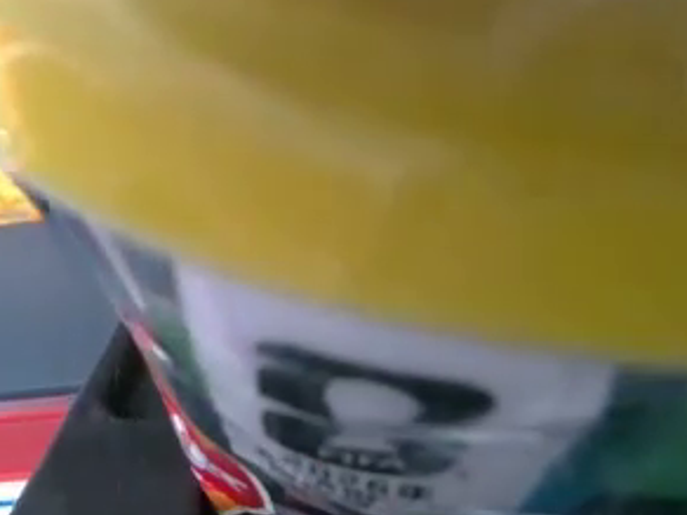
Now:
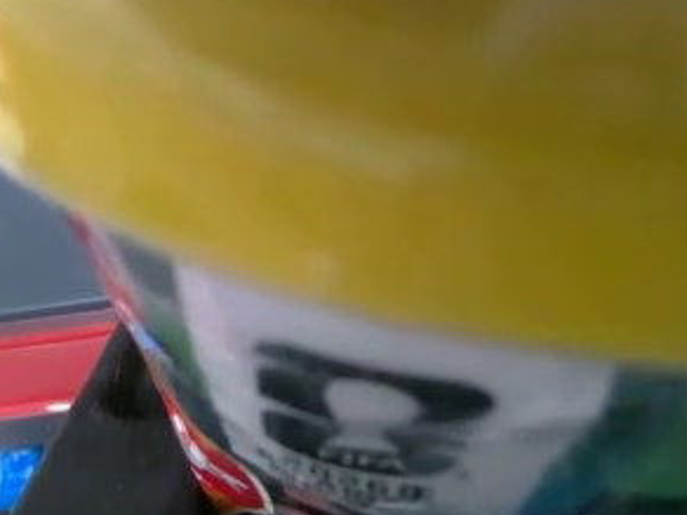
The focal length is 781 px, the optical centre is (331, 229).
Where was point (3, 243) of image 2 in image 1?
[111, 314]
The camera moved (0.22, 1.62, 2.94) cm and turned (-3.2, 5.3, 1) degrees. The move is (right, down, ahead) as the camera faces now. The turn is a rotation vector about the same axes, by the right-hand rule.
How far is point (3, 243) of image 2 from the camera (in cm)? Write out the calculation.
In image 1: (111, 314)
Lens distortion: small
With the camera's turn undone = (111, 314) rotated by (3.2, -5.3, -1) degrees = (33, 277)
Parallax in y = 277 − 243 = 34 px
Pixels from centre = 277 − 229 = 48 px
Depth = (focal length × move down − pixels from centre × move ahead) ÷ parallax = (781 × 1.62 − 48 × 2.94) ÷ 34 = (1265.22 − 141.12) ÷ 34 = 1124.1 ÷ 34 = 33.1 cm
